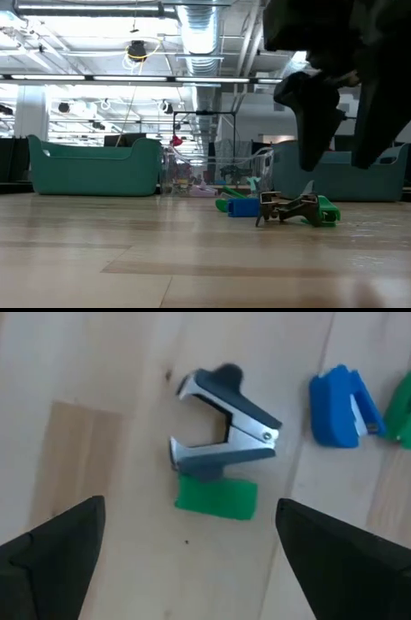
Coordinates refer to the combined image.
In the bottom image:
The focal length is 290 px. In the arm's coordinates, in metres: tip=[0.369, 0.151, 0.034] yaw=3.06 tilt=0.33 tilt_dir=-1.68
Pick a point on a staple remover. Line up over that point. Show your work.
Staple remover: pixel (229, 415)
Going straight down, the gripper lands at: (186, 497)
Gap right in the image ≈ 0.020 m
Gap up in the image ≈ 0.039 m
Image right, in the arm's axes = (cos(yaw), sin(yaw)) = (cos(3.06), sin(3.06)) = (-0.997, 0.082)
Image up, in the arm's axes = (-sin(yaw), cos(yaw)) = (-0.082, -0.997)
Move = gap right × image right + gap up × image up = 0.020 × (-0.997, 0.082) + 0.039 × (-0.082, -0.997) = (-0.023, -0.037) m
Goal = tip + move = (0.369, 0.151) + (-0.023, -0.037) = (0.346, 0.114) m
Length of the move = √((-0.023)² + (-0.037)²) = 0.044 m
Lined up to begin with (within 0.02 m)? 0.044 ≥ 0.02, so no
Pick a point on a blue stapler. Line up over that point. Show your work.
Blue stapler: pixel (337, 407)
Going straight down, the gripper lands at: (186, 497)
Gap right in the image ≈ 0.070 m
Gap up in the image ≈ 0.043 m
Image right, in the arm's axes = (cos(yaw), sin(yaw)) = (cos(3.06), sin(3.06)) = (-0.997, 0.082)
Image up, in the arm's axes = (-sin(yaw), cos(yaw)) = (-0.082, -0.997)
Move = gap right × image right + gap up × image up = 0.070 × (-0.997, 0.082) + 0.043 × (-0.082, -0.997) = (-0.073, -0.037) m
Goal = tip + move = (0.369, 0.151) + (-0.073, -0.037) = (0.296, 0.114) m
Length of the move = √((-0.073)² + (-0.037)²) = 0.082 m
Lined up to begin with (within 0.02 m)? 0.082 ≥ 0.02, so no
